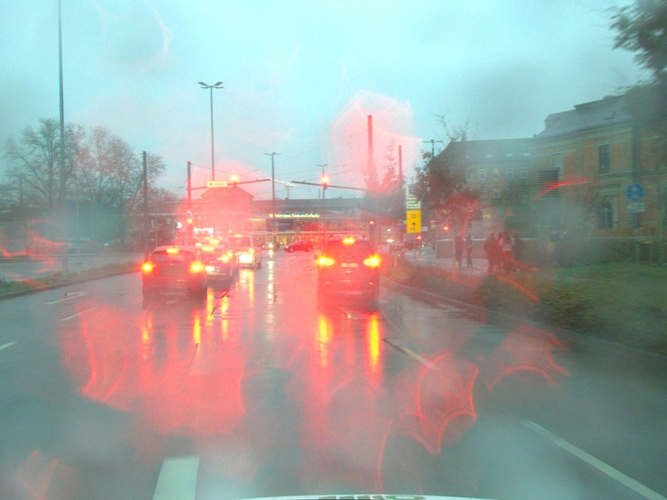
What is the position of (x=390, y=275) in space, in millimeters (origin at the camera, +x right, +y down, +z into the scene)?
(2564, 1080, 30004)

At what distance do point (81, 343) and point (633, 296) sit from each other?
28.8ft

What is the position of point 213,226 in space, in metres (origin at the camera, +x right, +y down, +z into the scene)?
(-9.09, -1.73, 50.92)

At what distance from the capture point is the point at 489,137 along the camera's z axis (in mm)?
26120

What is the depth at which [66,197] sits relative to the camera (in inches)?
1118

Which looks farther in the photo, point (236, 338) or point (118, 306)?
point (236, 338)

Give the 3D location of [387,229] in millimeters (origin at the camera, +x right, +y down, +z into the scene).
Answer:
(2145, -775, 27010)

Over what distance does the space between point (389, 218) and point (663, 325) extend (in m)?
17.8

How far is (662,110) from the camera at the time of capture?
356 inches

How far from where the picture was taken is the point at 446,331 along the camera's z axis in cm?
2661

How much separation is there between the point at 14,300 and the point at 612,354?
49.9 feet

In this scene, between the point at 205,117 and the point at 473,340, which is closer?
the point at 473,340

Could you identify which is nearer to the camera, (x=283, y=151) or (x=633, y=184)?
(x=633, y=184)

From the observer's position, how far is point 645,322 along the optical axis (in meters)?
9.68

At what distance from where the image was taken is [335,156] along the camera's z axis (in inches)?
1059

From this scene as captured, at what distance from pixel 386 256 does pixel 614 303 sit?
656 inches

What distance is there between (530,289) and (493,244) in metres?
14.5

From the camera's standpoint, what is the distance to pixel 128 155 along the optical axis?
162 ft

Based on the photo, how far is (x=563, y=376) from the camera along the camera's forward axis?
26.1ft

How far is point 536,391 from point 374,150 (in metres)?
20.2

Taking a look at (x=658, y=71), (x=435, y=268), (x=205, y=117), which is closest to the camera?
(x=658, y=71)

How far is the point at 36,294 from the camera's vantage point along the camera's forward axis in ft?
66.8

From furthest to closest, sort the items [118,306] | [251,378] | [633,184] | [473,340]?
[473,340]
[633,184]
[118,306]
[251,378]
